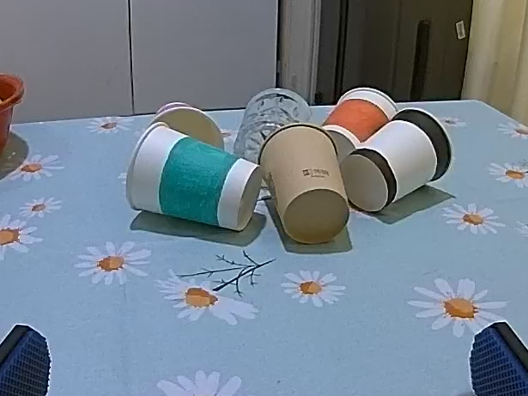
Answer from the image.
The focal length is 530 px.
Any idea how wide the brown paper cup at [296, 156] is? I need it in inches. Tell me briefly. Approximately 2.1 in.
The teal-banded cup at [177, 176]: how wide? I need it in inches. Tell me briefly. Maybe 2.4 in.
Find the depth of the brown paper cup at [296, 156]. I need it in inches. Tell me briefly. 16.3 in, roughly.
